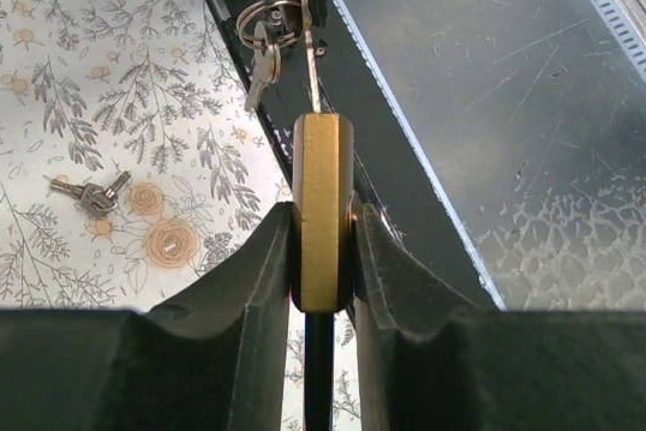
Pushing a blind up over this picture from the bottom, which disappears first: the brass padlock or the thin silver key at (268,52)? The brass padlock.
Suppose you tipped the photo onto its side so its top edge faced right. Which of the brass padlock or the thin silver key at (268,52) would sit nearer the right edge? The thin silver key.
